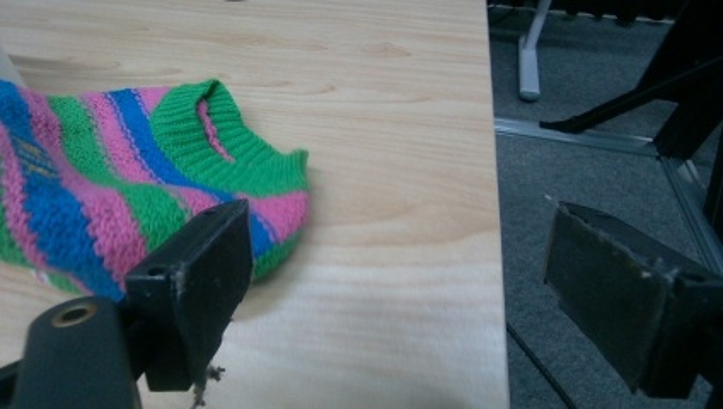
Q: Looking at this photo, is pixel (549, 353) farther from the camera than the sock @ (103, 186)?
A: yep
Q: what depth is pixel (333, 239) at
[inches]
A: Roughly 7 in.
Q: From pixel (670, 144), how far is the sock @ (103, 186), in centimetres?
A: Best guess: 145 cm.
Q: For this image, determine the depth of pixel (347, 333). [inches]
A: Close to 6 in.
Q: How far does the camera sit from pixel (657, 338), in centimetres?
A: Roughly 6 cm.
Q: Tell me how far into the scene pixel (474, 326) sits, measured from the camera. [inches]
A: Maybe 6 in.
